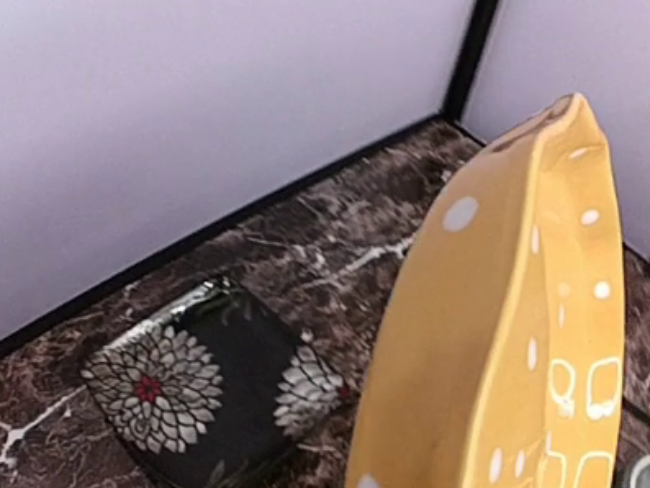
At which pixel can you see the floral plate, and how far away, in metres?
(207, 385), 0.510 metres

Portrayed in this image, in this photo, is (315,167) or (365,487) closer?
(365,487)

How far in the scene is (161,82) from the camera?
1.670 ft

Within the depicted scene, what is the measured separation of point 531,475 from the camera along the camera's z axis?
6.42 inches

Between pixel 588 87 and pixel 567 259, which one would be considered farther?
pixel 588 87

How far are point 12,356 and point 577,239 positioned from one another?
536mm

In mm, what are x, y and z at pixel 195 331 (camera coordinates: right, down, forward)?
(-129, 86, 546)

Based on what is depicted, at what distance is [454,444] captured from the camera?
0.213 ft

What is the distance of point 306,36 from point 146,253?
12.11 inches

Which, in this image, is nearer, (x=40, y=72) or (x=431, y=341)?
(x=431, y=341)

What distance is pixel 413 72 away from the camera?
2.649 ft

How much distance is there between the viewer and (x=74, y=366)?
513 mm

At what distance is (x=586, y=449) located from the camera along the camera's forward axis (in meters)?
0.179

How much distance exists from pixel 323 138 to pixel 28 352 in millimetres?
457

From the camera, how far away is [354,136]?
2.628ft

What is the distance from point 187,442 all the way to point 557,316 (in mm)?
383

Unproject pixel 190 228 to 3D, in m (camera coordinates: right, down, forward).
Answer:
(-0.162, -0.019, 0.667)

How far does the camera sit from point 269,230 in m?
0.670
